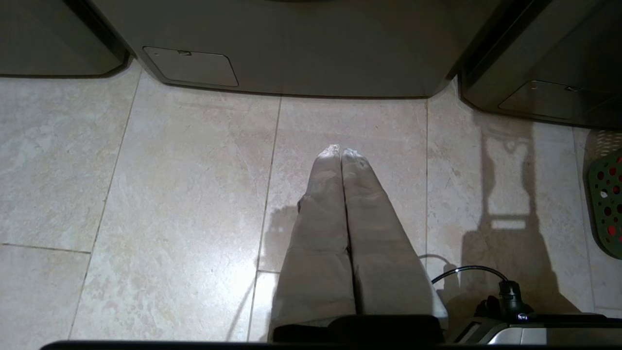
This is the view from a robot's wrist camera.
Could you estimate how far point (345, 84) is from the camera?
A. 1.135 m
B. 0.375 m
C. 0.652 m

C

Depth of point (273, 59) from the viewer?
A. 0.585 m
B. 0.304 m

A

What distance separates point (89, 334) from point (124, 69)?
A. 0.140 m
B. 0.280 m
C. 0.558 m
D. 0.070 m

C

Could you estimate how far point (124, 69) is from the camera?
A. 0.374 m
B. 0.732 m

B

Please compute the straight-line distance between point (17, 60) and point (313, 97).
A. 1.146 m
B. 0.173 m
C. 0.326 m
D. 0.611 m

D

